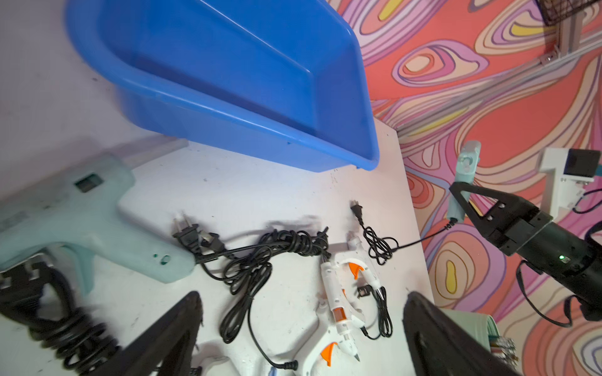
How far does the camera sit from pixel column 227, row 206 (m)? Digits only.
0.305

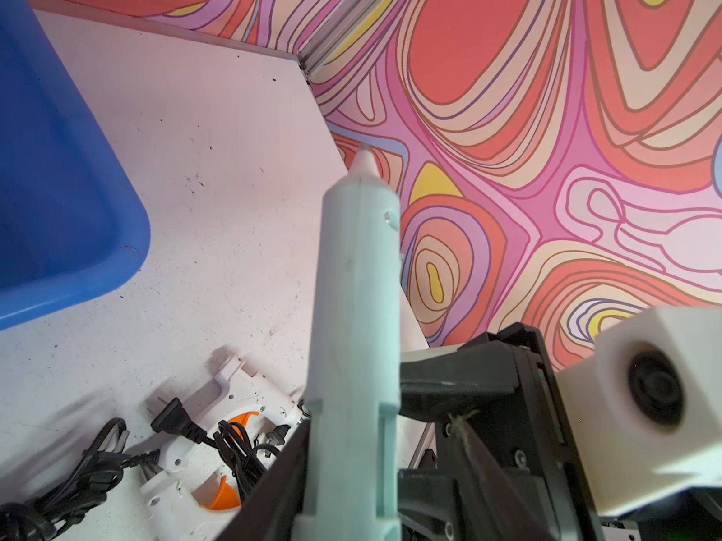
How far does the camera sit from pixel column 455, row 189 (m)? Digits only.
0.576

